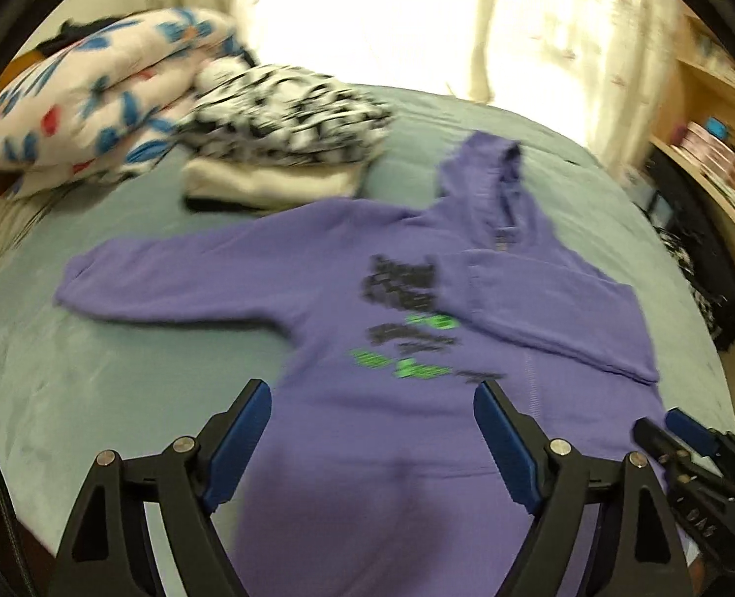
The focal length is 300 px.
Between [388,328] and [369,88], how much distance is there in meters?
1.016

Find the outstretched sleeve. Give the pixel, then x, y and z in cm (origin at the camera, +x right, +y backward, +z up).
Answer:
[173, 276], at (-22.8, -30.3, 2.7)

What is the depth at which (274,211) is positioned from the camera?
16.02 inches

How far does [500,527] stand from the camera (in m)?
0.163

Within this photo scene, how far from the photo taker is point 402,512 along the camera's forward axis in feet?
0.574

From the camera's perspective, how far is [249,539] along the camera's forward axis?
149 millimetres

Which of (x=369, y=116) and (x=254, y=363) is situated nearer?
(x=254, y=363)

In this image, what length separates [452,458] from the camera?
0.679 ft

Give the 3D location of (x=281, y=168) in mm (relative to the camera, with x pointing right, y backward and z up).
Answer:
(-114, -366, 174)

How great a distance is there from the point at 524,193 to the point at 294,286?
0.443 m

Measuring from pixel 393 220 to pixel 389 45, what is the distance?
0.985 m

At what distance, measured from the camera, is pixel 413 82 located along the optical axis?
3.207ft

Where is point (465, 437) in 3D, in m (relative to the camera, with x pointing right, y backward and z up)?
(0.081, -0.221, -0.114)

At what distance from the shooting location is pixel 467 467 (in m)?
0.202

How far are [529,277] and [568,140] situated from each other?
3.214 feet

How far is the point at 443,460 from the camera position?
20.6 centimetres

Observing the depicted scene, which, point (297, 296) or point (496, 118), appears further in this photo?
point (496, 118)

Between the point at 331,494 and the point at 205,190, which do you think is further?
the point at 205,190
